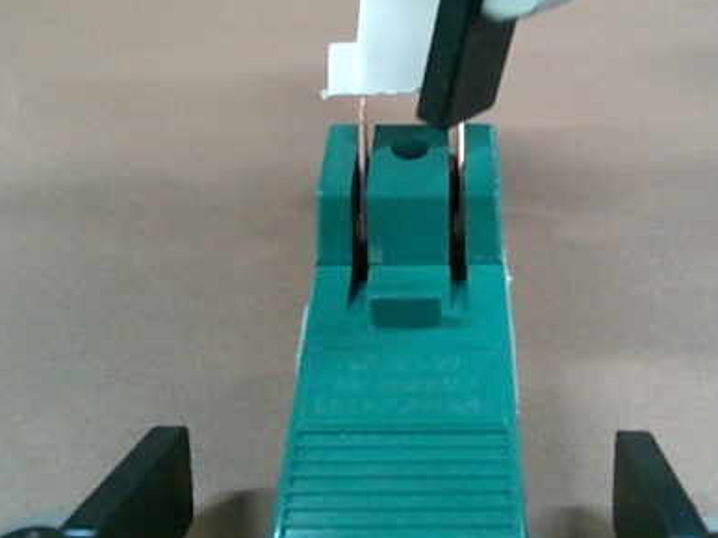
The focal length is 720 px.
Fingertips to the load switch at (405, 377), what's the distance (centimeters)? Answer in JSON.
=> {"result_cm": 3.5}
